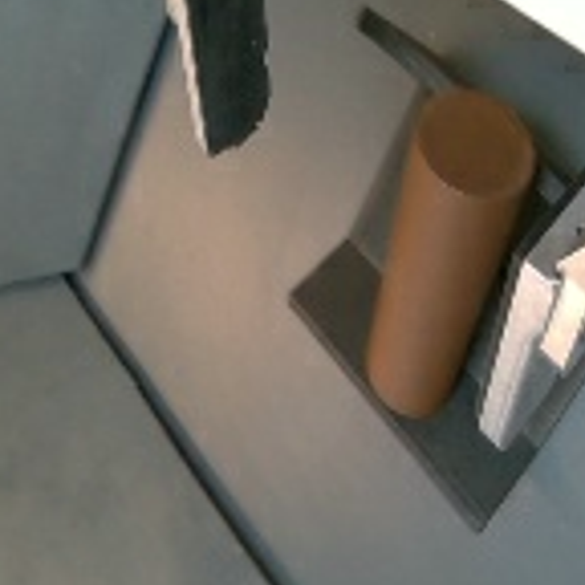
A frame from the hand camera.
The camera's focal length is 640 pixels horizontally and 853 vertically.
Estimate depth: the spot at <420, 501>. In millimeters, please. 309
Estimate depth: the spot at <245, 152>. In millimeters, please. 362
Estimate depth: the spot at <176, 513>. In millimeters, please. 373
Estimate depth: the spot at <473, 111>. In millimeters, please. 214
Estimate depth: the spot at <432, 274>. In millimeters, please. 220
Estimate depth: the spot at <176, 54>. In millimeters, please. 388
